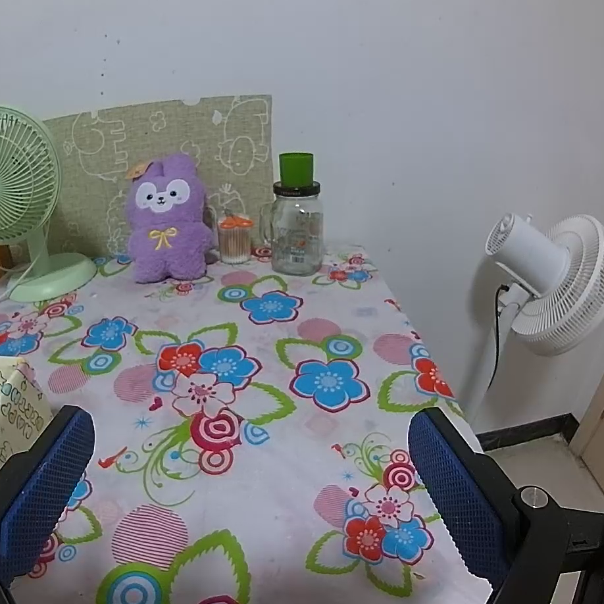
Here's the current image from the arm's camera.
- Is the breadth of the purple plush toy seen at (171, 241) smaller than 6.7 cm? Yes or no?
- No.
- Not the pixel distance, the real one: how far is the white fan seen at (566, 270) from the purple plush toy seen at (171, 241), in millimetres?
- Straight line: 704 mm.
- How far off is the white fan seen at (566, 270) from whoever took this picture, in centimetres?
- 57.4 cm, roughly.
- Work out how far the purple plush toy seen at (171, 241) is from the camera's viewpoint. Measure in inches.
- Around 24.7 in.
